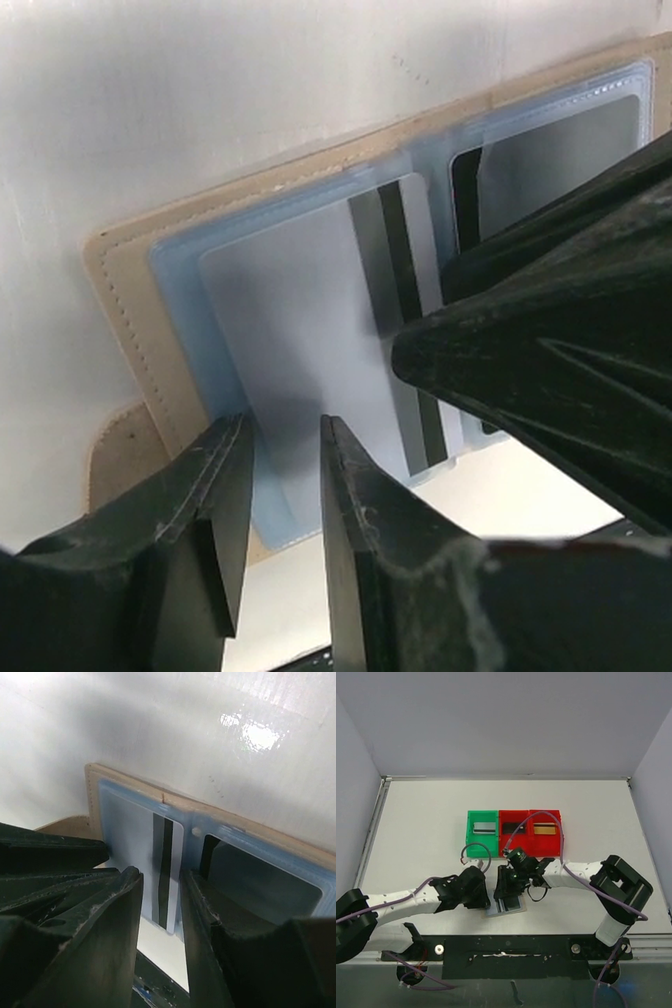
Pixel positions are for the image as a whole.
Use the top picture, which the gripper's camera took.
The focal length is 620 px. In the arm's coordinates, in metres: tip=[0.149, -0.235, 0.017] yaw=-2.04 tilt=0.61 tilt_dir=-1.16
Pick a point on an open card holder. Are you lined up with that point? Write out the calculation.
Open card holder: pixel (120, 286)
Spot straight below the gripper: (276, 410)
Error right in the image ≈ -0.033 m
Error up in the image ≈ 0.037 m
Image right, in the arm's axes = (cos(yaw), sin(yaw)) = (cos(-2.04), sin(-2.04)) = (-0.452, -0.892)
Image up, in the arm's axes = (-sin(yaw), cos(yaw)) = (0.892, -0.452)
Move = error right * image right + error up * image up = -0.033 * (-0.452, -0.892) + 0.037 * (0.892, -0.452) = (0.048, 0.013) m
Target = tip + move = (0.149, -0.235) + (0.048, 0.013) = (0.197, -0.222) m
Distance to move = sqrt(0.048^2 + 0.013^2) = 0.050 m
Lined up (within 0.02 m)? 0.050 >= 0.02, so no
